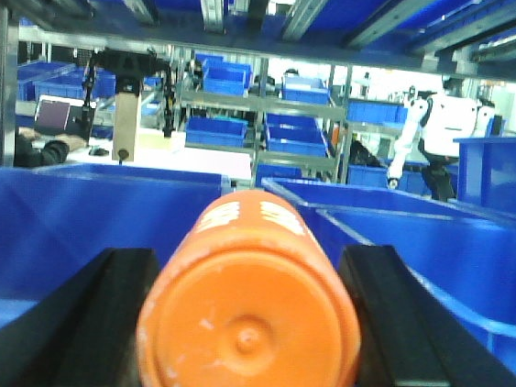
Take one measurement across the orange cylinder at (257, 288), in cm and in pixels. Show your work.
Physical size ≈ 3.8 cm
Opposite edges: (151, 288), (345, 288)
Size in the image = 345 - 151 = 194 px
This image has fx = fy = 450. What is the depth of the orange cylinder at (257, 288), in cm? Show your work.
Distance = focal length * physical size / size in the image = 450 * 3.8 / 194 = 8.8 cm
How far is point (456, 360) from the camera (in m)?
0.07
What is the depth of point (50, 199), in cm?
62.8
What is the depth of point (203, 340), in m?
0.09
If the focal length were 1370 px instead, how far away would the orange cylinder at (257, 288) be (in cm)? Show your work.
Distance = focal length * physical size / size in the image = 1370 * 3.8 / 194 = 26.8 cm
